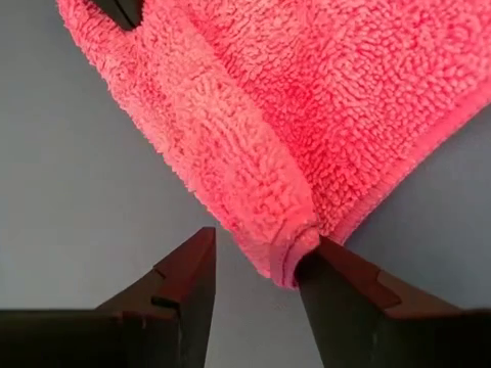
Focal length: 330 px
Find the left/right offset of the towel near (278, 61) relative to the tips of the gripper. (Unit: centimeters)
About 1.0 cm right, I think.

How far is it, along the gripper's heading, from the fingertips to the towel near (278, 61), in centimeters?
About 3.3 cm along the axis.

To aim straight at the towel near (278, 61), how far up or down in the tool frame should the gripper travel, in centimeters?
5.6 cm up relative to the gripper axis.

